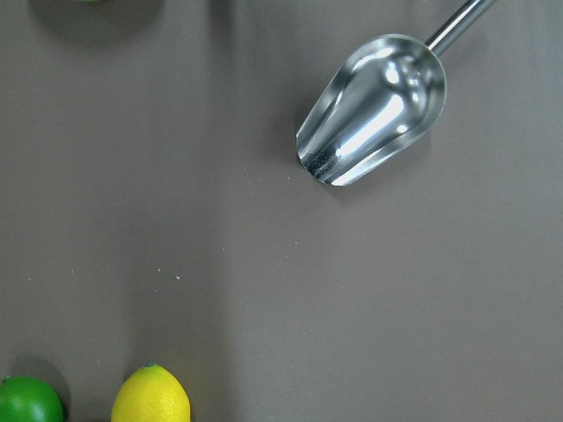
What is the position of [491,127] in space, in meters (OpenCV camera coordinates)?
(0.209, -0.083, 0.407)

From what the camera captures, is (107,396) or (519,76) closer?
(107,396)

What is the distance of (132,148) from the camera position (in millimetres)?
397

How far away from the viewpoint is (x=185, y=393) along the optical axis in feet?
1.202

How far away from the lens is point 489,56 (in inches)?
16.17

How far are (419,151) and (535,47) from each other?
163mm

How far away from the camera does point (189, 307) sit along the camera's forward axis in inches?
15.34

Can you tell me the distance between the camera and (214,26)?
0.406 meters

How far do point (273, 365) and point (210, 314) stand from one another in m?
0.077

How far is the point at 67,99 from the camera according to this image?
15.67 inches

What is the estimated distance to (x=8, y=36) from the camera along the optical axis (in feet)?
1.313

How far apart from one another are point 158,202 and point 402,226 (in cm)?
23.9

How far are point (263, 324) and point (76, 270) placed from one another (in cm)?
18.7

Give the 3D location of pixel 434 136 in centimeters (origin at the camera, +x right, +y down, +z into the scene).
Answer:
(15.1, -7.3, 40.5)

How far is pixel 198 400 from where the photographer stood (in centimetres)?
38.5

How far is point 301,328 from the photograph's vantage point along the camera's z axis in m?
0.391

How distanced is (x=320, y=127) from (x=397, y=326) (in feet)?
0.671

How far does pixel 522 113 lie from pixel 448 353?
0.250 meters

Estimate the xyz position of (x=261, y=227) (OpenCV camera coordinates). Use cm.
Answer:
(-2.0, 1.7, 39.6)
